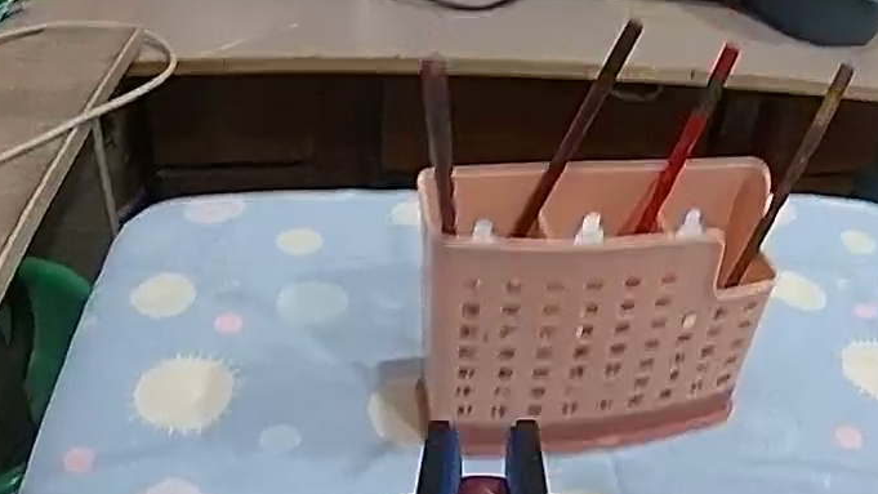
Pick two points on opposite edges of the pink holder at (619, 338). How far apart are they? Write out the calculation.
Physical span ≈ 15.8 cm
Opposite edges: (594, 162), (602, 445)
Span in pixels = sqrt((602 - 594)^2 + (445 - 162)^2) = 283 px
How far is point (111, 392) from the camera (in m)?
0.435
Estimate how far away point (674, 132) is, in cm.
97.8
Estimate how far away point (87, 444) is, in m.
0.402
